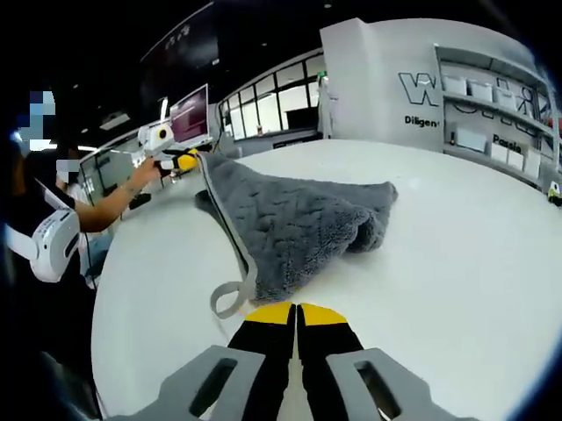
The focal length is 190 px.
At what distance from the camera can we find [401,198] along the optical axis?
284mm

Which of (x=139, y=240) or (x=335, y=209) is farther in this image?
(x=139, y=240)

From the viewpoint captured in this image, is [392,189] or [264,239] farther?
[392,189]

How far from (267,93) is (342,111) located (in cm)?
292.3

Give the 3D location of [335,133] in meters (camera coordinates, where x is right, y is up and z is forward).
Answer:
(0.676, 1.308, 2.591)

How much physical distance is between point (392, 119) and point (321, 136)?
1092 mm

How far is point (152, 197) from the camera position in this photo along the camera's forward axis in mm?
537

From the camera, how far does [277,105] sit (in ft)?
13.604

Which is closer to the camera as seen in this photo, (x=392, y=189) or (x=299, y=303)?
(x=299, y=303)

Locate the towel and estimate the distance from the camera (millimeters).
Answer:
(294,223), 184 millimeters

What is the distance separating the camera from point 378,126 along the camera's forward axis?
2178mm

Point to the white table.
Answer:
(457, 254)

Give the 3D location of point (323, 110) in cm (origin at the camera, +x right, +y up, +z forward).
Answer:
(46.7, 156.2, 231.3)

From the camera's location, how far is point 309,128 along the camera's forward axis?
2.645 meters

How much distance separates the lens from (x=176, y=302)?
0.485 ft

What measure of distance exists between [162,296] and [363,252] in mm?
223

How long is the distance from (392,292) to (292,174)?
0.387 meters

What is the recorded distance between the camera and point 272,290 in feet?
0.488

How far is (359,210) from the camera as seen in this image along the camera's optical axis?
0.167m
